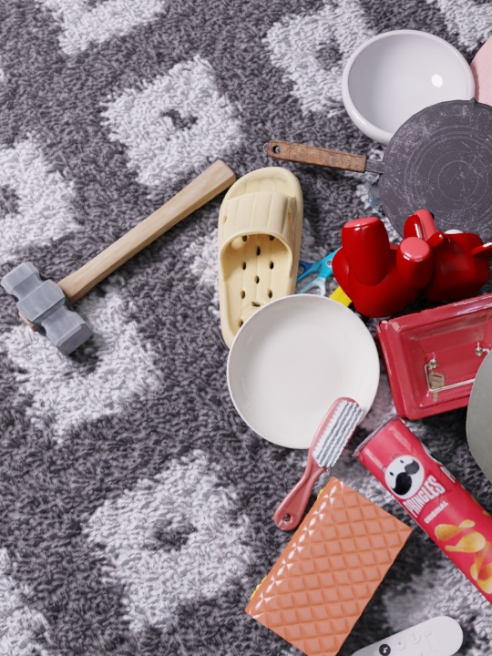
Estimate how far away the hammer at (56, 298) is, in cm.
106.5
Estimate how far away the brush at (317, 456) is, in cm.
96.7
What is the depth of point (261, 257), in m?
1.00
